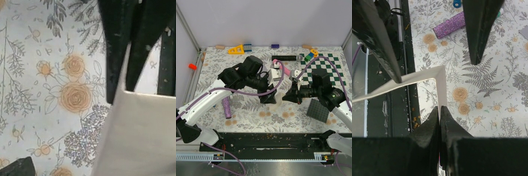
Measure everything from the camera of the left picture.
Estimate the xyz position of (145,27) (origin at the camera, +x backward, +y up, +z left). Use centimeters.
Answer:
(-12.4, 2.3, -2.2)

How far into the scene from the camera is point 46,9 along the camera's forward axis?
0.444 m

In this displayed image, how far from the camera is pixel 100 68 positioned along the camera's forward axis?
0.435 meters

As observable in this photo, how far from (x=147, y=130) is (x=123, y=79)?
0.024 m

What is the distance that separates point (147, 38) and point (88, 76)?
304 mm

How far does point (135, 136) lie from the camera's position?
0.132 metres

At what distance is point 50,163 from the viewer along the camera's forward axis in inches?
15.96

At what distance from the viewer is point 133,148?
0.454 feet

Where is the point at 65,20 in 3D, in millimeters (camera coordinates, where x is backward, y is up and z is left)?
(-443, 88, 29)

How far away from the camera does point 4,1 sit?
0.441 m

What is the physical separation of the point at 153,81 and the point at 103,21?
319mm

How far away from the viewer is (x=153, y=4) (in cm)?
11.7

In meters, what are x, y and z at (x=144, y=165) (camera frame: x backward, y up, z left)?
(-0.146, -0.036, -0.026)

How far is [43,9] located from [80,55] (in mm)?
78

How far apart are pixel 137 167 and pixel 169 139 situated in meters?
0.023

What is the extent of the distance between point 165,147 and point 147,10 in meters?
0.058

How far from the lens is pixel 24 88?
0.421 m

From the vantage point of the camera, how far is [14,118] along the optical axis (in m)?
0.413
